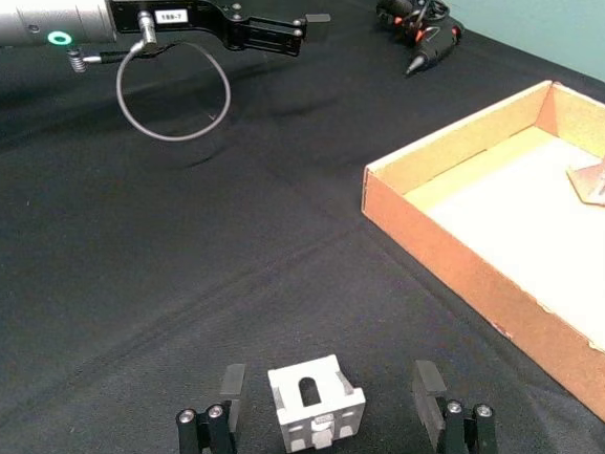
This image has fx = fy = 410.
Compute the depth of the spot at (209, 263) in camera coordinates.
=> About 10.4 in.
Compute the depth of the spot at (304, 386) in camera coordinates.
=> About 8.1 in.
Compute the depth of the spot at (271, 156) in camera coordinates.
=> About 13.4 in.
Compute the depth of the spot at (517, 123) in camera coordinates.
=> About 13.5 in.
